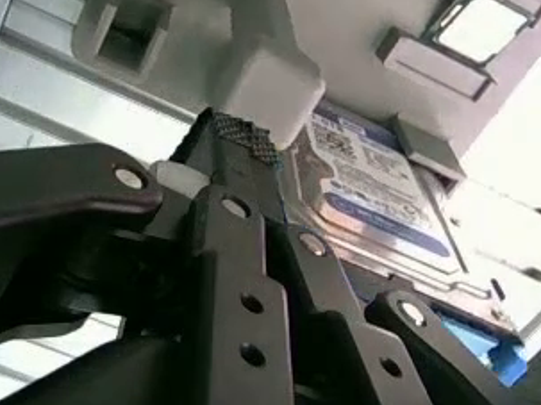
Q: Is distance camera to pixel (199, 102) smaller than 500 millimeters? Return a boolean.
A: true
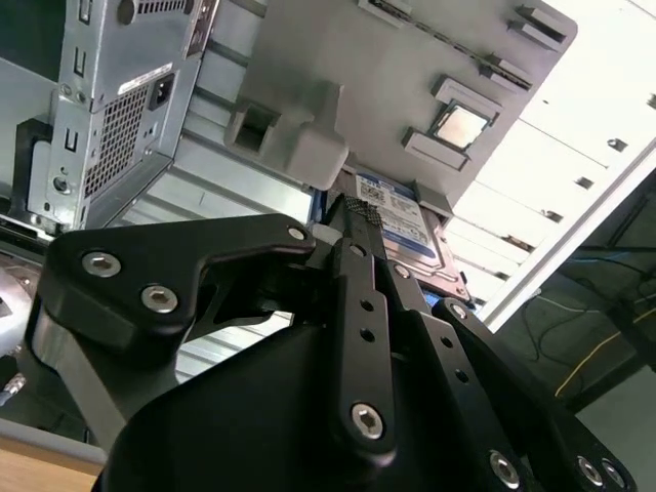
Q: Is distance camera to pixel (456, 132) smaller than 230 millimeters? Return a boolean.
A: false
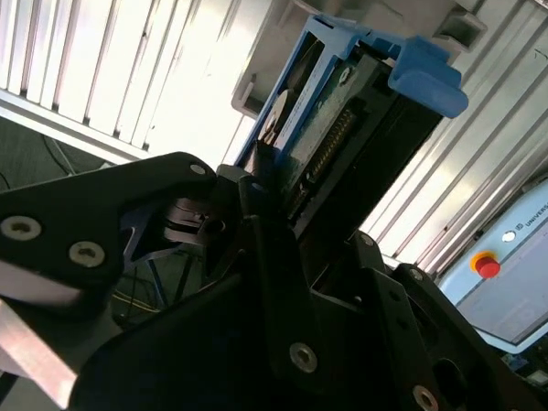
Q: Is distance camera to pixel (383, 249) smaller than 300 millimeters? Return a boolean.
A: false
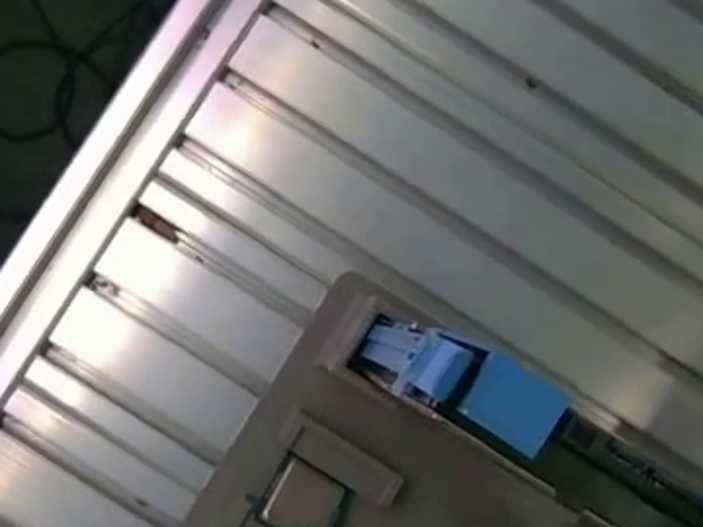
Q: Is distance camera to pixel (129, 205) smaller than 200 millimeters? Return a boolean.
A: false
